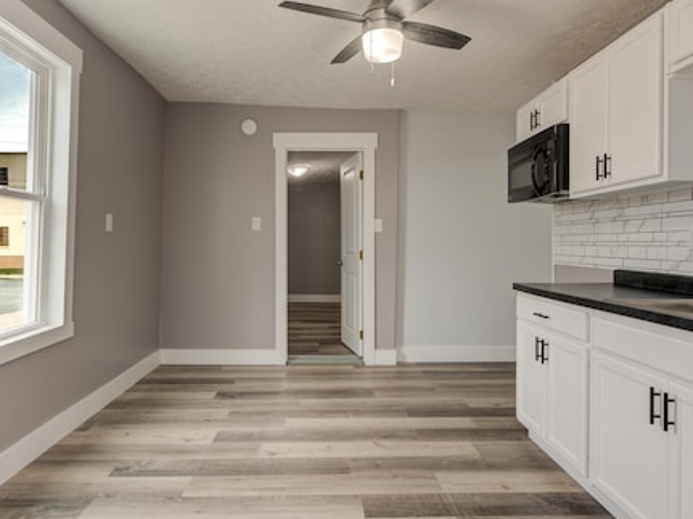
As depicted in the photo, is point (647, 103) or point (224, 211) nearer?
point (647, 103)

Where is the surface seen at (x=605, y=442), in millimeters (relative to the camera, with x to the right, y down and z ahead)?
(1035, 734, 1917)

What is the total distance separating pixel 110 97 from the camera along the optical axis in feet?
9.97

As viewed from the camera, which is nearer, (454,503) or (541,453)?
(454,503)

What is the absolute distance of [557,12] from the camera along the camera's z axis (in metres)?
2.55

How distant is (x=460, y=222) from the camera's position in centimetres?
444

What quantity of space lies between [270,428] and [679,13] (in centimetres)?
283

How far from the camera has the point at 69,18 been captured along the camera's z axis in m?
2.52

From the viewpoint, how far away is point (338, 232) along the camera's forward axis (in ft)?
29.7

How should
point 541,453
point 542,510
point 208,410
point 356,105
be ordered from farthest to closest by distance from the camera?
point 356,105, point 208,410, point 541,453, point 542,510

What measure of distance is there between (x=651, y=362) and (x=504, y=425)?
1425 mm

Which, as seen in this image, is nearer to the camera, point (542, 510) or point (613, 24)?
point (542, 510)

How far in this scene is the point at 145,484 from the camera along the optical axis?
6.88 ft

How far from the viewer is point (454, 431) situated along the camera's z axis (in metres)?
2.79

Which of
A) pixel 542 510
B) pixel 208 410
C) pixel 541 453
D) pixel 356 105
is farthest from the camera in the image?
pixel 356 105

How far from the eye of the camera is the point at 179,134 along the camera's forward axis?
4.15 m

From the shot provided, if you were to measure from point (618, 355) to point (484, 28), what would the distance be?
1.96m

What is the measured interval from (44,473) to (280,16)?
103 inches

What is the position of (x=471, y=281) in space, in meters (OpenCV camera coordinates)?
(1.18, 0.21, 4.45)

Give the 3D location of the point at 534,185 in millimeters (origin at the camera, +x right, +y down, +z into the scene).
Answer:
(1163, -462, 2918)

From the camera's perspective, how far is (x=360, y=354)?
14.5 ft

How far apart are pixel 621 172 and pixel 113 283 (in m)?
3.15

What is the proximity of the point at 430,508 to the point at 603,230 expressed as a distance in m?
1.97
